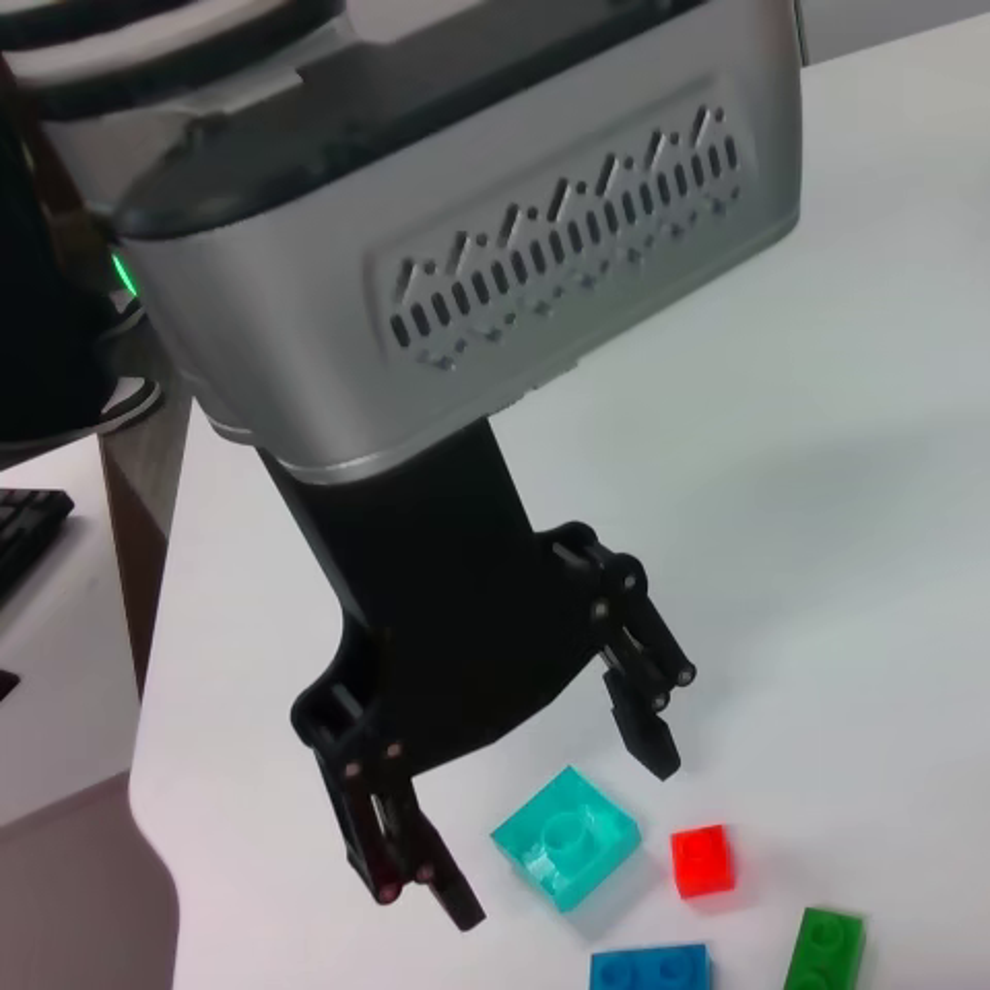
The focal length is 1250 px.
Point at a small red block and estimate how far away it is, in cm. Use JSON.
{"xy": [704, 861], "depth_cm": 34.7}
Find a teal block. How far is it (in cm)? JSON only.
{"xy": [566, 840], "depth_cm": 35.9}
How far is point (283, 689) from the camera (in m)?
0.440
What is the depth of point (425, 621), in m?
0.259
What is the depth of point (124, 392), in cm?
196.2
